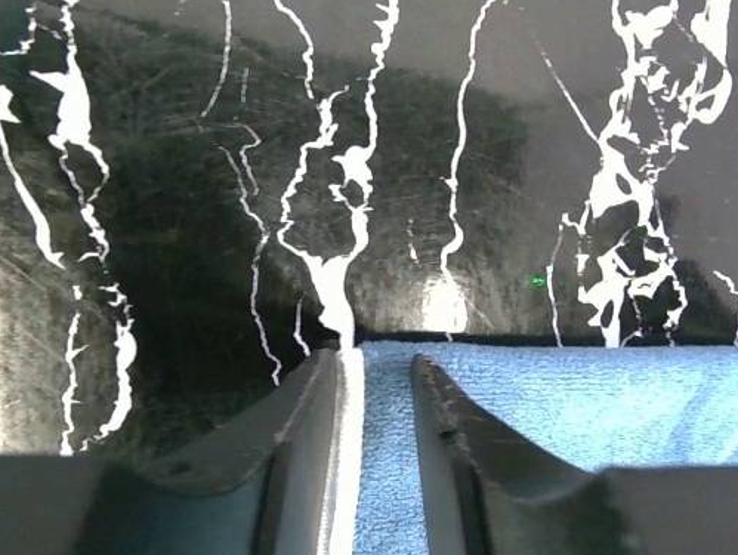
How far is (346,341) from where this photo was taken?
0.154 metres

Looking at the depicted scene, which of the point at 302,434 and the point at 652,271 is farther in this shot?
the point at 652,271

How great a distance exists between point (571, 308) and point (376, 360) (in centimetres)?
7.2

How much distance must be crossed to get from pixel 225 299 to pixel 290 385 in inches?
1.38

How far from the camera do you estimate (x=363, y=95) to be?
14.7 centimetres

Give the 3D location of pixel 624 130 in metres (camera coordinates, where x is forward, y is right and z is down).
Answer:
(0.183, 0.082, -0.047)

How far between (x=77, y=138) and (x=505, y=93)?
0.110 meters

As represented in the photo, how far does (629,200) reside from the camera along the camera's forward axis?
18.8 centimetres

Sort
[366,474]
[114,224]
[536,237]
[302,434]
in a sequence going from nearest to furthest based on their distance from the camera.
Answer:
1. [302,434]
2. [114,224]
3. [366,474]
4. [536,237]

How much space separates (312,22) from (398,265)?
6.4cm

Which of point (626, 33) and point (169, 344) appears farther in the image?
point (626, 33)

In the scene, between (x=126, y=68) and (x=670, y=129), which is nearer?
(x=126, y=68)

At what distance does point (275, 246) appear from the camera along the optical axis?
0.143 metres

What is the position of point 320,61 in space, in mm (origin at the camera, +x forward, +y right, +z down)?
(142, -12, -52)

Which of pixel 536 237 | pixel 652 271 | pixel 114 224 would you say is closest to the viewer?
pixel 114 224

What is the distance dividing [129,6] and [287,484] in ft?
0.339

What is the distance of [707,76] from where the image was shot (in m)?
0.195

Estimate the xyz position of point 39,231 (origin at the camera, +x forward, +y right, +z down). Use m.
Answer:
(0.122, -0.070, -0.010)

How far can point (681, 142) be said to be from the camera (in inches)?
7.64

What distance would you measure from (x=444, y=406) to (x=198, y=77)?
9.0cm

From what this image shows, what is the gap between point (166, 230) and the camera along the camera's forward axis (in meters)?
0.133

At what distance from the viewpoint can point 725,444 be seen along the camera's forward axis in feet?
0.713

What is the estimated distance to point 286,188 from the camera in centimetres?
14.2
